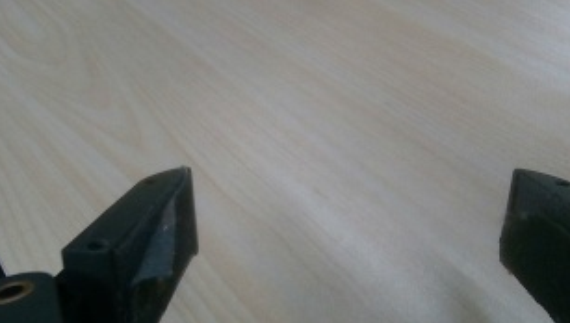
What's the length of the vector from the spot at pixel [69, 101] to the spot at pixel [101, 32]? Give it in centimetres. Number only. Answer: 4.7
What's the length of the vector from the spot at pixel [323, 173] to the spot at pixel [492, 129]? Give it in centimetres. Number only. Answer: 6.7
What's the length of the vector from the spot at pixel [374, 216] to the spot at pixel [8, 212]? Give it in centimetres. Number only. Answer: 13.9
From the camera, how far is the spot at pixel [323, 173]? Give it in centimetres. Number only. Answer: 14.9
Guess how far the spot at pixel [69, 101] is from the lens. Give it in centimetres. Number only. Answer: 19.1
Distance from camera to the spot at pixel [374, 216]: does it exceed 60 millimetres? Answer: Yes
